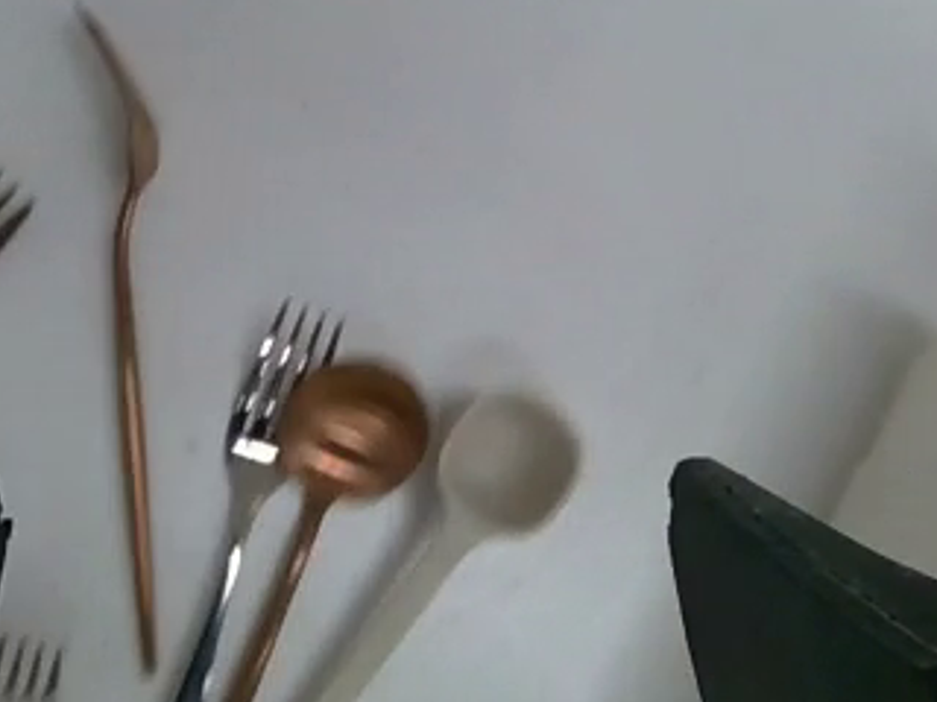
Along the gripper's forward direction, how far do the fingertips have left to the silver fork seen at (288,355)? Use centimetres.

17

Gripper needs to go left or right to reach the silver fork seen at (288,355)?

left

